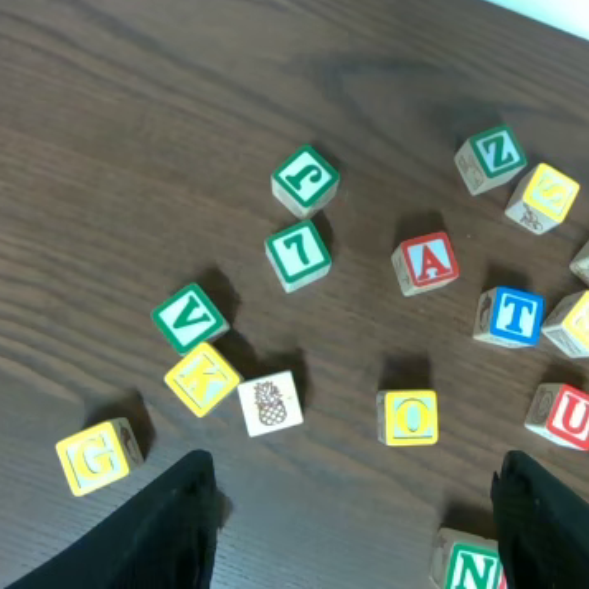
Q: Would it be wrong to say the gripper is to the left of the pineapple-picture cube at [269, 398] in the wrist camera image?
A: yes
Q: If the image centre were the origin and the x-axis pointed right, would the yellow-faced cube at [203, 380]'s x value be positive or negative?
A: negative
